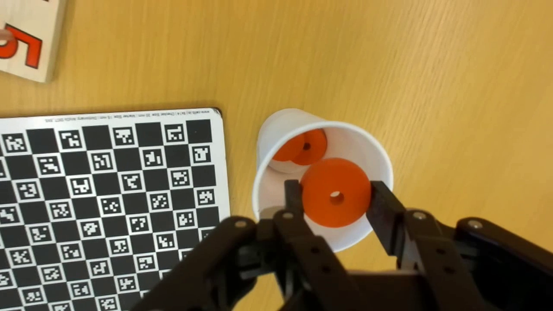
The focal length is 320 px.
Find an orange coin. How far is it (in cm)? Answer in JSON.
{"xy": [328, 172], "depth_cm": 16.1}
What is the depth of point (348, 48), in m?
0.271
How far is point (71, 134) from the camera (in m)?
0.250
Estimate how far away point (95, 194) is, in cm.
26.7
